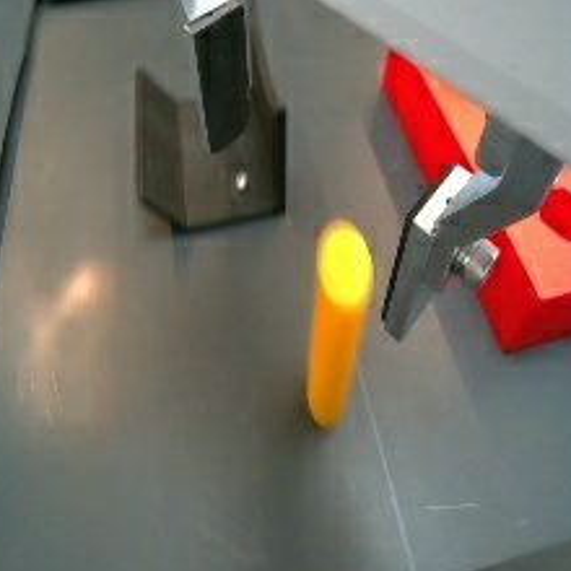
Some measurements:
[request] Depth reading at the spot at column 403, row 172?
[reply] 0.343 m
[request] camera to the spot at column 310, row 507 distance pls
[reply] 0.226 m
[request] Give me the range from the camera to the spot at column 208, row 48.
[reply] 0.156 m
